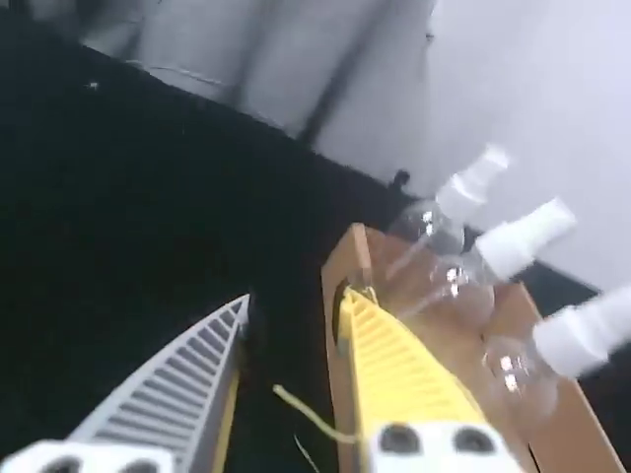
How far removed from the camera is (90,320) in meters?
0.23

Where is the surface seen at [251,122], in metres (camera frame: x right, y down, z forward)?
(-0.054, -0.110, 0.455)

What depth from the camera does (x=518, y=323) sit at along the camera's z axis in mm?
334

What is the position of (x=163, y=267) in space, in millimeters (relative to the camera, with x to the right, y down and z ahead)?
(-86, 22, 272)

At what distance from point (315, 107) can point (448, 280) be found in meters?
0.40

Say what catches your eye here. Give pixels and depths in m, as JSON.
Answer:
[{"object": "capped bottles", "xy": [493, 246], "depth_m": 0.234}, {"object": "box wall", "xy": [339, 386], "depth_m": 0.263}]

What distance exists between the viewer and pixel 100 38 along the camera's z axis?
55.0cm

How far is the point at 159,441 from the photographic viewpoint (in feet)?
0.27

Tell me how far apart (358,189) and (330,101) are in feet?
0.62

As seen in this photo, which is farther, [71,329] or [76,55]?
[76,55]

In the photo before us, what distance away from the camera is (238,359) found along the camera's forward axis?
11.3 cm

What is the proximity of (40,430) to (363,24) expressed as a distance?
519mm

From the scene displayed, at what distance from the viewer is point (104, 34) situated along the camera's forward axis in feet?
1.79

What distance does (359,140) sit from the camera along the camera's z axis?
634 millimetres

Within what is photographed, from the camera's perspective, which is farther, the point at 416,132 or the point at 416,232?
the point at 416,132

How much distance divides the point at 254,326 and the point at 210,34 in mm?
501

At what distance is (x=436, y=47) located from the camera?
632 mm

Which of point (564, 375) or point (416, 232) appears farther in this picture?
point (416, 232)
